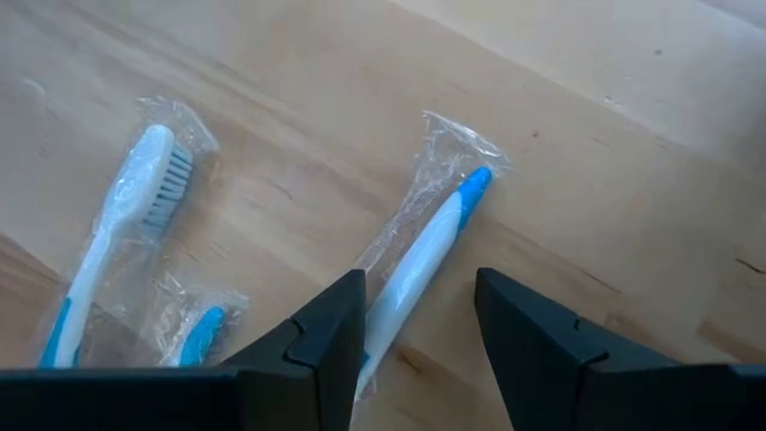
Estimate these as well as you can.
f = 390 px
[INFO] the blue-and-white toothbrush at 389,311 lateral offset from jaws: left by 11 millimeters
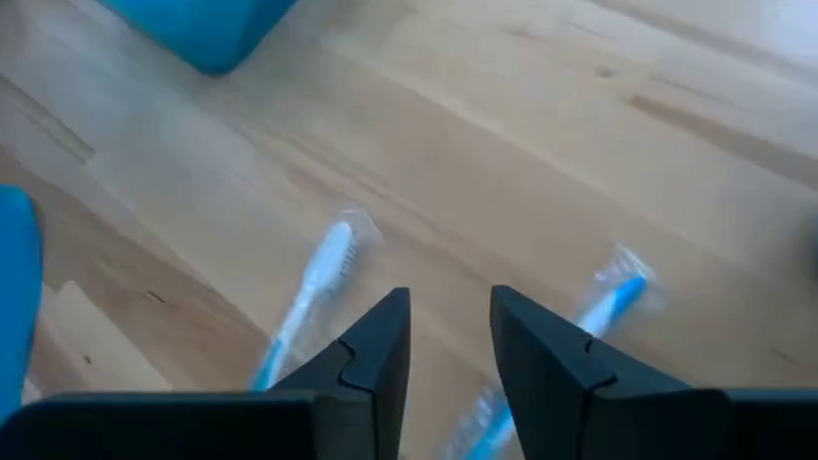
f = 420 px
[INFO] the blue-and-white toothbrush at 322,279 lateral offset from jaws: left by 50 millimeters
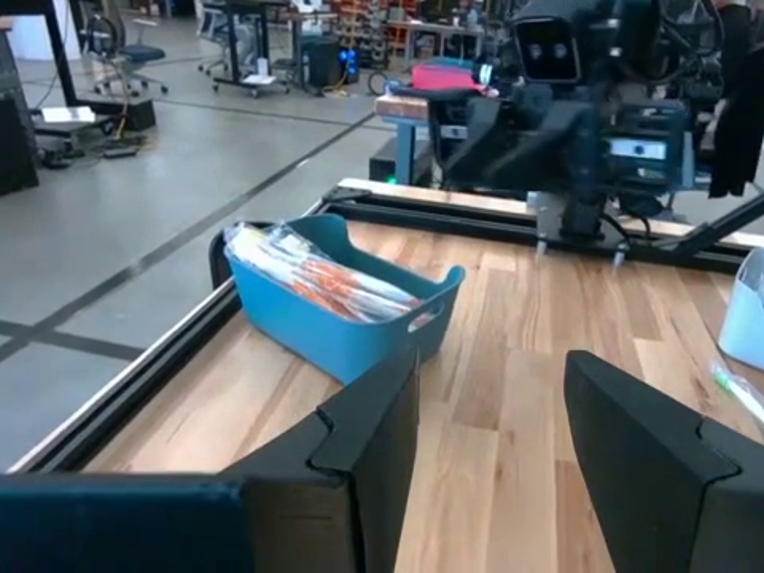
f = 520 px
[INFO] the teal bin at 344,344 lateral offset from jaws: left by 94 millimeters
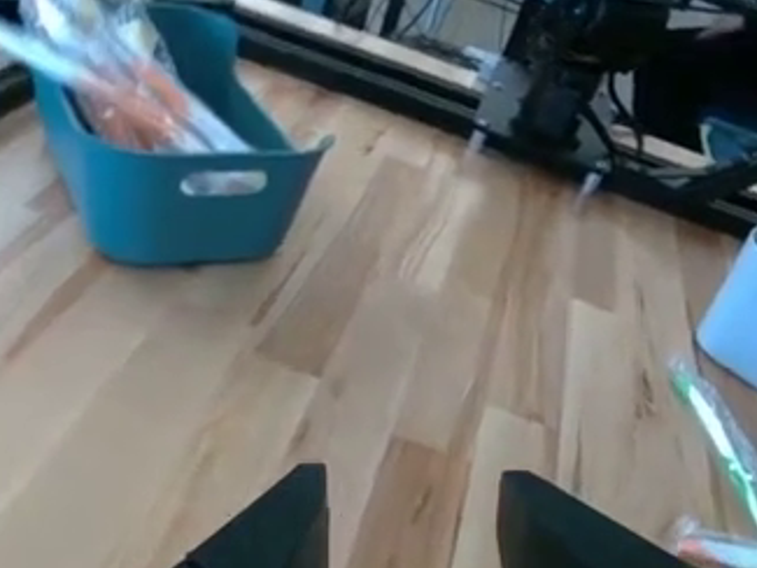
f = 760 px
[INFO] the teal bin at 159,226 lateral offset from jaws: left by 113 millimeters
